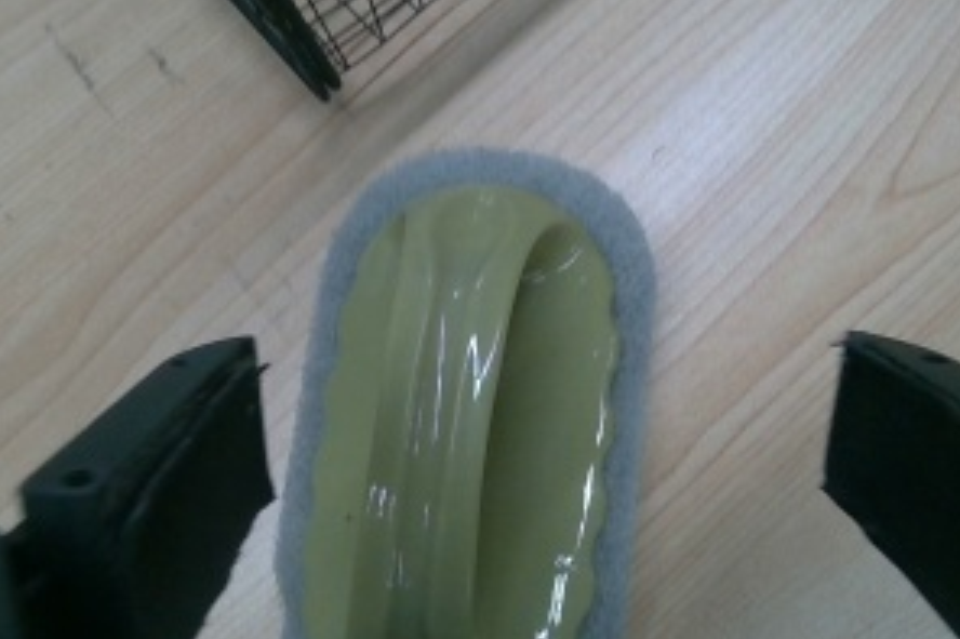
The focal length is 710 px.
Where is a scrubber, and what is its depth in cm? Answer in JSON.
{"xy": [462, 488], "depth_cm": 12.5}
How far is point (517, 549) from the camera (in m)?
0.141
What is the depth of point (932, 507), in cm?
7.9
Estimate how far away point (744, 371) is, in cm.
17.5
